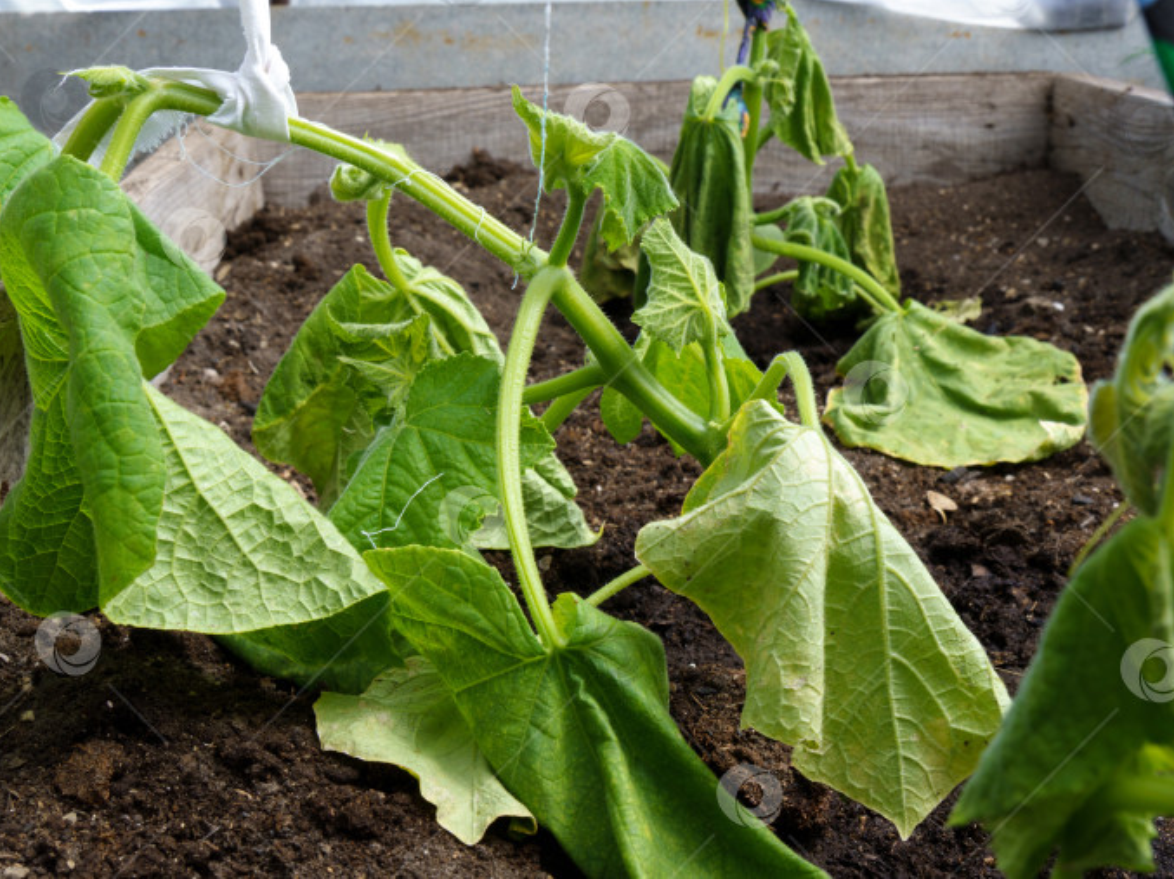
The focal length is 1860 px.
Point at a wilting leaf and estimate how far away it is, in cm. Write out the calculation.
Pixel: (829, 621)
Edge pixels: (718, 458), (947, 791)
Apparent span = sqrt((947 - 718)^2 + (791 - 458)^2) = 404 px
Real span: about 17.7 cm
Depth = focal length * real span / apparent span = 1860 * 17.7 / 404 = 81.5 cm
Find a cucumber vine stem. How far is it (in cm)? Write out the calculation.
Pixel: (488, 240)
Edge pixels: (155, 84), (722, 437)
Apparent span = sqrt((722 - 155)^2 + (437 - 84)^2) = 668 px
Real span: about 33.1 cm
Depth = focal length * real span / apparent span = 1860 * 33.1 / 668 = 92.2 cm
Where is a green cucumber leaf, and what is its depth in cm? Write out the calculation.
Pixel: (96, 345)
Edge pixels: (54, 162), (134, 578)
Apparent span = sqrt((134 - 54)^2 + (578 - 162)^2) = 424 px
Real span: about 17.3 cm
Depth = focal length * real span / apparent span = 1860 * 17.3 / 424 = 75.9 cm
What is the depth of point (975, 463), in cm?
121.4
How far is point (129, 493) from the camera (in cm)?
73.7
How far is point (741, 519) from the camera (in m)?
0.820
